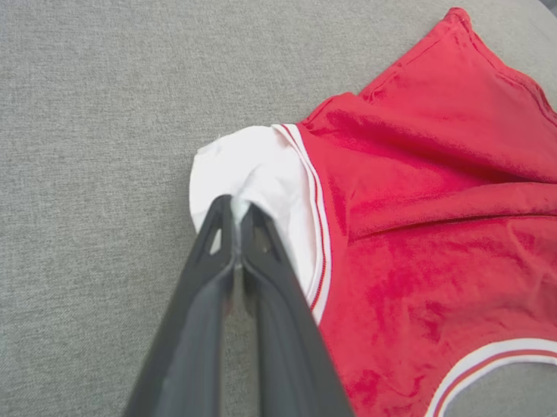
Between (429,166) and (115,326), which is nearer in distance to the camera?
(115,326)

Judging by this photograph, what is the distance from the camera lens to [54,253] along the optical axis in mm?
162

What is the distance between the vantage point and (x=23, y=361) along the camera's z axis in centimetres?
14.5

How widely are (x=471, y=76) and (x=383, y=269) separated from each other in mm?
227

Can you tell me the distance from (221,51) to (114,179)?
12.3cm

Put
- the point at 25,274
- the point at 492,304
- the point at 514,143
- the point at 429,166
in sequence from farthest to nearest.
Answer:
the point at 514,143, the point at 429,166, the point at 492,304, the point at 25,274

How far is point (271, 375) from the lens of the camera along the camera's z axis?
64mm

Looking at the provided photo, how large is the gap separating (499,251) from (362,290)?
0.309 ft

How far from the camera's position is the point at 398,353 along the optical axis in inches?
8.55

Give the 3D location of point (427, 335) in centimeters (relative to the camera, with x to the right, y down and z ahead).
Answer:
(8.5, 7.3, 23.1)

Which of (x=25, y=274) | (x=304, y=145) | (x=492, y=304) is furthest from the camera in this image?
(x=492, y=304)

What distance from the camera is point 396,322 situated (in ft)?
0.728

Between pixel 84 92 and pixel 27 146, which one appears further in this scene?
pixel 84 92

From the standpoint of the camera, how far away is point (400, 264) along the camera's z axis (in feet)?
0.774

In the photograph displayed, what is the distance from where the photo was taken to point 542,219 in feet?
0.864

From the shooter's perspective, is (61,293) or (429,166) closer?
(61,293)

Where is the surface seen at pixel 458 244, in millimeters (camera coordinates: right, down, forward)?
(110, 22, 247)

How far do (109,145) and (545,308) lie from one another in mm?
295

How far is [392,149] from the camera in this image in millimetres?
261

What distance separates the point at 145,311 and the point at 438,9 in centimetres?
41.8

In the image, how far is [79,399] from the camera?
0.151m

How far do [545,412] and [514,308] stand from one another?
0.072 m

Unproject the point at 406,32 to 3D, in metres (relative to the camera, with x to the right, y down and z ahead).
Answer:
(0.118, -0.163, 0.348)
